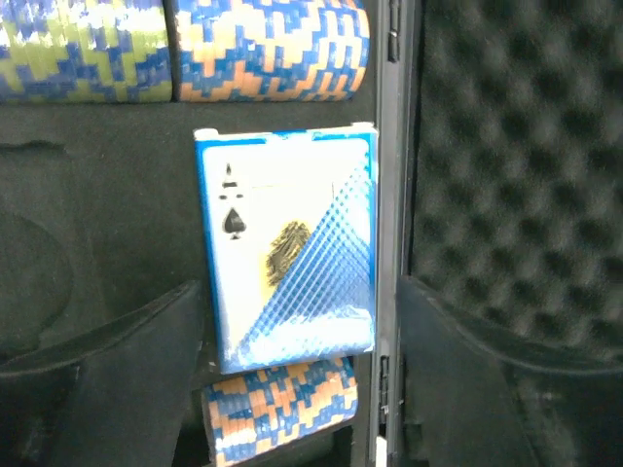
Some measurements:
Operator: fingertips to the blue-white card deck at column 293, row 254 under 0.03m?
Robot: yep
